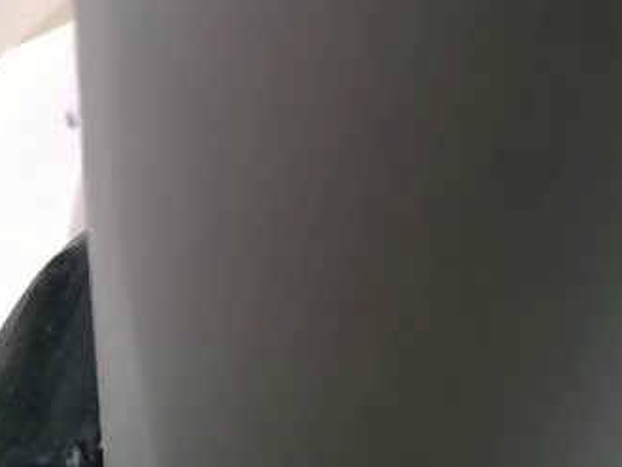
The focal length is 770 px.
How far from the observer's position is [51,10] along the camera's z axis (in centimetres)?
40.7

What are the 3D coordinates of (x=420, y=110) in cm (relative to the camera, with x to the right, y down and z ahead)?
(0.6, -0.7, 4.6)

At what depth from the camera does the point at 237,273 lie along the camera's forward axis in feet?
0.17

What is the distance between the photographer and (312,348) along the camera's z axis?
55 mm

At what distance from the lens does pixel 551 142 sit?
0.05 meters

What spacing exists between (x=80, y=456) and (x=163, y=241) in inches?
0.77

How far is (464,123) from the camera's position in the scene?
1.81 inches

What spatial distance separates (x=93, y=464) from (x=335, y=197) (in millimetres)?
30

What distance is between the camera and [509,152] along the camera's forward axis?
47mm

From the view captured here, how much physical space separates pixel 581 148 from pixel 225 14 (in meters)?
0.02

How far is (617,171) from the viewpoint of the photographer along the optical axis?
48 millimetres

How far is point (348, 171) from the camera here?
48 mm

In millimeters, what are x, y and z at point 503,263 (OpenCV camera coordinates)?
(12, 2, 51)

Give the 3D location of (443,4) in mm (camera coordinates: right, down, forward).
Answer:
(7, -13, 42)

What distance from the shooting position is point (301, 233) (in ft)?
0.17
